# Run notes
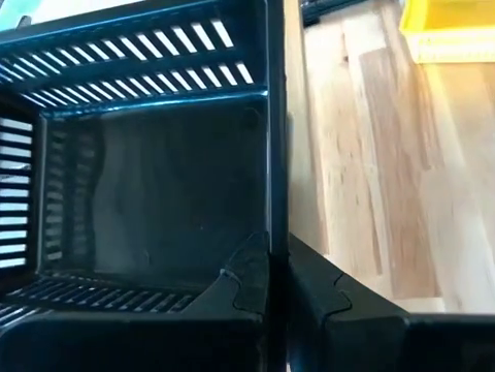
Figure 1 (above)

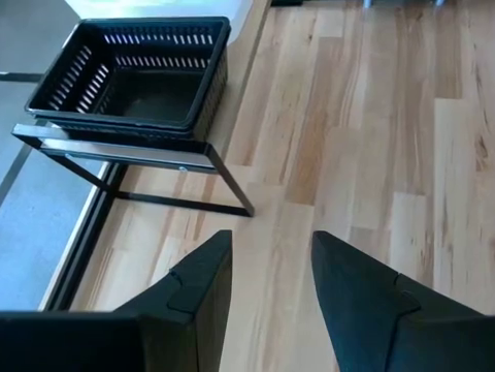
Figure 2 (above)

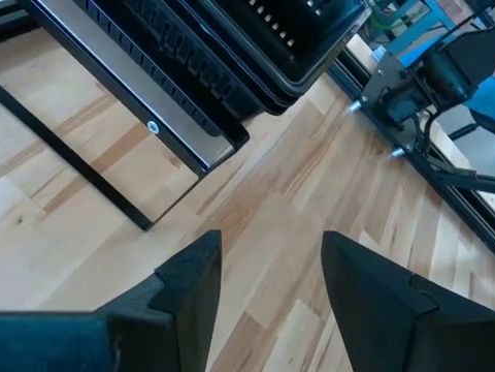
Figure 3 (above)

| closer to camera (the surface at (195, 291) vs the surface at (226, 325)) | The surface at (195, 291) |
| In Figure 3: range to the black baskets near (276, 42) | 212mm |
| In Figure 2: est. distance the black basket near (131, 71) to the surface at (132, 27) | 52mm |
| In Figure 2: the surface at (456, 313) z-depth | 58mm |
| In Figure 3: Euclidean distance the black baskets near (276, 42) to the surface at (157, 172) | 171mm |
